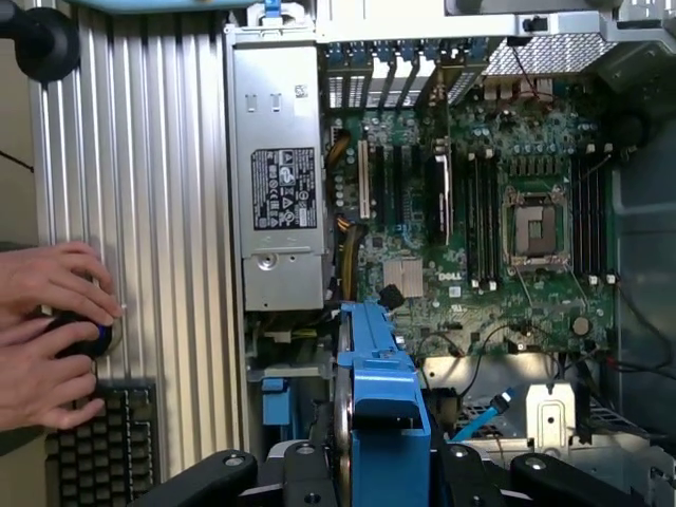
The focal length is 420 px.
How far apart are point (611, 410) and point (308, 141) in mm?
460

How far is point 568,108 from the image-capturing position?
475 millimetres

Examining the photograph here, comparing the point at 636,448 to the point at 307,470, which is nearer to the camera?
the point at 307,470

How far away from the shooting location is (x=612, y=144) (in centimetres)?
46.9

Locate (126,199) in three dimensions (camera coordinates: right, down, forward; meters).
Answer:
(-0.255, -0.072, 0.500)

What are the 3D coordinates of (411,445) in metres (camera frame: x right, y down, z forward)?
(0.018, 0.045, 0.099)

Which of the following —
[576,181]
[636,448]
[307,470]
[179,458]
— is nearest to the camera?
[307,470]

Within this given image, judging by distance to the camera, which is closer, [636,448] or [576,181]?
[636,448]

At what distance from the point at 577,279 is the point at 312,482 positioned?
48.9cm

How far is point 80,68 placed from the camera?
1.630ft

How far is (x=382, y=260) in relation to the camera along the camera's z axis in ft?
1.58

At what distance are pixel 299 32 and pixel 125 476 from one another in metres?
0.50

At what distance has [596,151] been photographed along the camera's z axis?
46.6 centimetres

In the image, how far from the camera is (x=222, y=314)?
50.5 cm

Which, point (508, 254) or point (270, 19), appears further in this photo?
point (508, 254)

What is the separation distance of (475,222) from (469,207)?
21mm

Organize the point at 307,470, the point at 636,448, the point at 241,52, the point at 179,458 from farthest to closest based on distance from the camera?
the point at 179,458 → the point at 636,448 → the point at 241,52 → the point at 307,470

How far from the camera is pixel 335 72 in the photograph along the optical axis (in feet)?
1.21

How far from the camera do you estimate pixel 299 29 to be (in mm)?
324

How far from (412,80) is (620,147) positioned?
256 mm

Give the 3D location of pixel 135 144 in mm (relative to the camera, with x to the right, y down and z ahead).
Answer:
(-243, -138, 498)

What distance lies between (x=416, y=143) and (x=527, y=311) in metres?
0.23

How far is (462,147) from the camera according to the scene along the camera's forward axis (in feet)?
1.56
